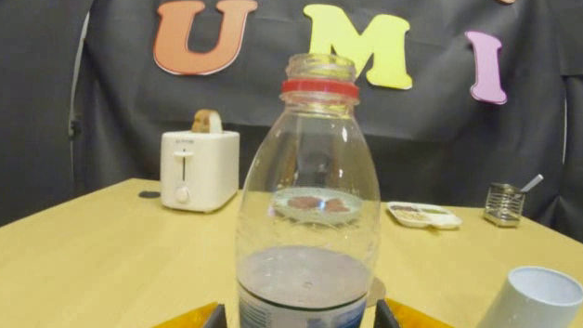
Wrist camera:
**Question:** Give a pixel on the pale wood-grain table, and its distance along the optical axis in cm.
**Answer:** (70, 282), 23.2 centimetres

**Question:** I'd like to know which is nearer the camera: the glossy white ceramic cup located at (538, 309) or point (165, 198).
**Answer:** glossy white ceramic cup located at (538, 309)

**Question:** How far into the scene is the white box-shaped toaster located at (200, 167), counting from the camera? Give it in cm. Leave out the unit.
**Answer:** 51.5

